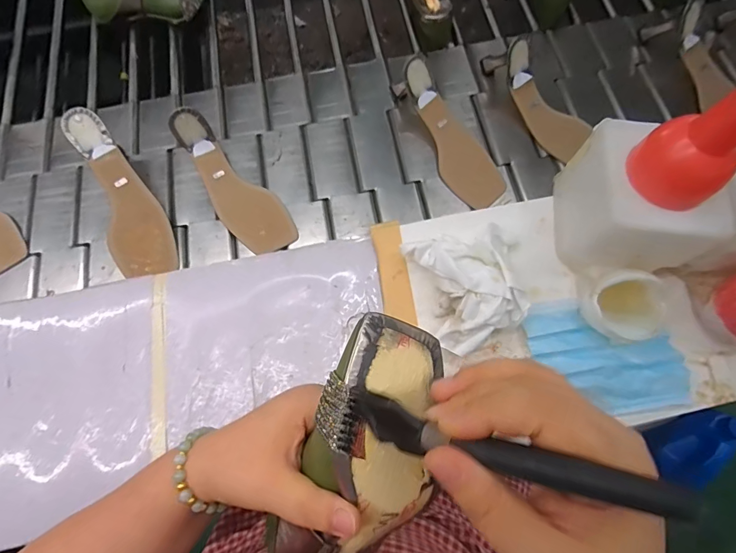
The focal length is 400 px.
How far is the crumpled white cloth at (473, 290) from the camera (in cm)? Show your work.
Opposite edges: (423, 240), (468, 354)
Actual size across the view ≈ 12.6 cm
Size in pixels = sqrt((468 - 423)^2 + (354 - 240)^2) = 123 px
Distance = focal length * actual size / size in pixels = 400 * 12.6 / 123 = 41.0 cm
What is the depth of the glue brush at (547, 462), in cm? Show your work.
Opposite edges: (350, 409), (696, 516)
Actual size across the view ≈ 15.8 cm
Size in pixels = sqrt((696 - 350)^2 + (516 - 409)^2) = 362 px
Distance = focal length * actual size / size in pixels = 400 * 15.8 / 362 = 17.5 cm
